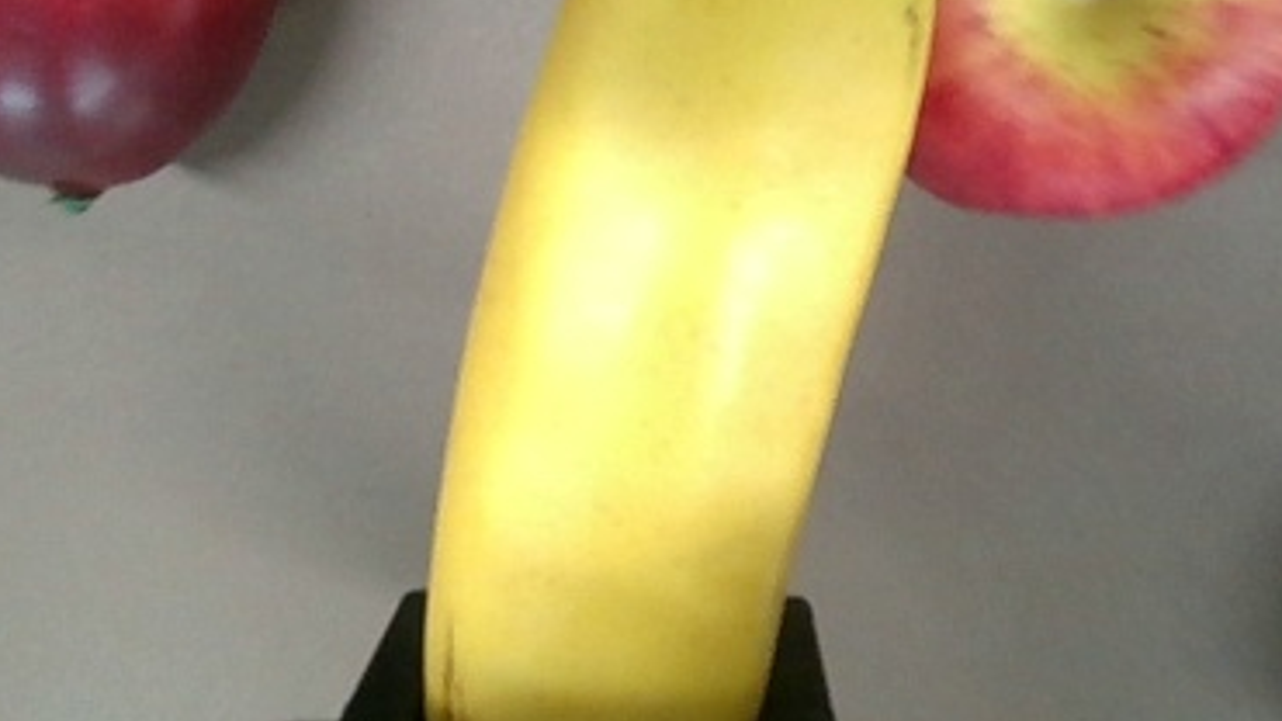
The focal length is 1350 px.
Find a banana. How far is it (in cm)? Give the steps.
Position in the image: (718, 126)
Opposite edges: (467, 334), (830, 413)
Size in the image = sqrt((830 - 467)**2 + (413 - 334)**2) = 371 px
True size ~ 3.4 cm
Depth = focal length * true size / size in the image = 1350 * 3.4 / 371 = 12.4 cm
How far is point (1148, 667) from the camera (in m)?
0.28
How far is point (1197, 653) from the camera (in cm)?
27.5
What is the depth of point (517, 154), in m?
0.13
